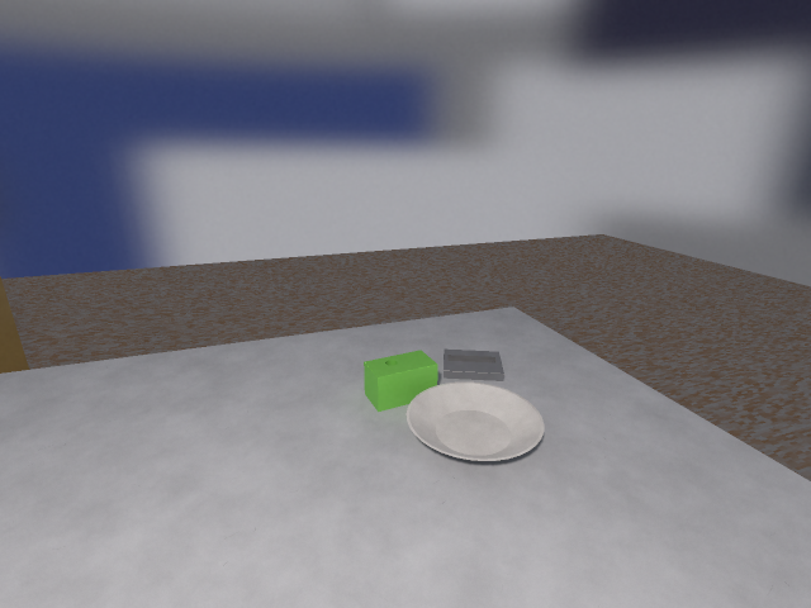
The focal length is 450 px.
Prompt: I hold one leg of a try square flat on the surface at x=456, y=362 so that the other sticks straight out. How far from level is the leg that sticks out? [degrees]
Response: 85

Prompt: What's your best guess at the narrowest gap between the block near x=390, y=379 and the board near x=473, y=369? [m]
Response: 0.031

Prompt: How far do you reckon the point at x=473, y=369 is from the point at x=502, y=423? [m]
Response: 0.115

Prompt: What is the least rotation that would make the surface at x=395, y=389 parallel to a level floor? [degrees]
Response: 90

